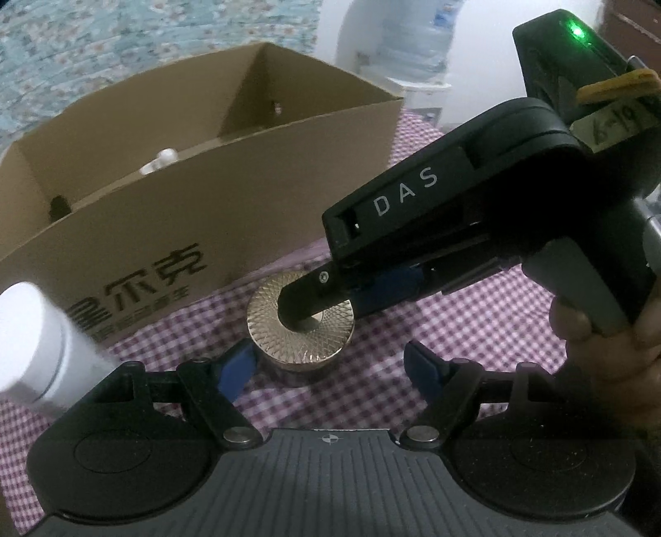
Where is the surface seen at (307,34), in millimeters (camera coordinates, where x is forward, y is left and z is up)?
(778, 84, 765)

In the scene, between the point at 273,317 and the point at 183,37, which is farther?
the point at 183,37

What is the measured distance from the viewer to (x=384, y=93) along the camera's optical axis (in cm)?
18.8

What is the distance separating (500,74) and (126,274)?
1861mm

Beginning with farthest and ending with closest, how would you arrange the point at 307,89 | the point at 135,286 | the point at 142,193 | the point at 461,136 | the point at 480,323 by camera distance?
the point at 307,89 > the point at 480,323 > the point at 135,286 > the point at 142,193 > the point at 461,136

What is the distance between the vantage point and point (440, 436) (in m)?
0.061

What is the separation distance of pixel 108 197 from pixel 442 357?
0.212m

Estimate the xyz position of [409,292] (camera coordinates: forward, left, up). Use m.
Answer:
(0.163, -0.041, -0.010)

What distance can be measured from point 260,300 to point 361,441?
0.104 meters

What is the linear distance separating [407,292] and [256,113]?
0.973 feet

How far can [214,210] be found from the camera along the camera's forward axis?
6.24 inches

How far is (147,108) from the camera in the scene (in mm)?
248

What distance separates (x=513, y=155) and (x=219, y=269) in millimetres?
180

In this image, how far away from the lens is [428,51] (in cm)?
78.1

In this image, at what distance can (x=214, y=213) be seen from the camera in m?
0.159

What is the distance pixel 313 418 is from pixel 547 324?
7.77 inches

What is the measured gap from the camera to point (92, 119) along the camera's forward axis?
0.213 m

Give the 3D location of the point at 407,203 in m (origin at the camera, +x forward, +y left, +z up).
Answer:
(0.080, -0.020, 0.019)

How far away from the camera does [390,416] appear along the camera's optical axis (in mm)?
168

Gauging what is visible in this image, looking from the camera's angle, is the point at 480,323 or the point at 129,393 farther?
the point at 480,323

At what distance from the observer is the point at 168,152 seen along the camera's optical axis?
145 millimetres

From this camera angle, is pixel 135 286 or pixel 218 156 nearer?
pixel 218 156

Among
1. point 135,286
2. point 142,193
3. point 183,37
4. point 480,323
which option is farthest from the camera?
point 183,37
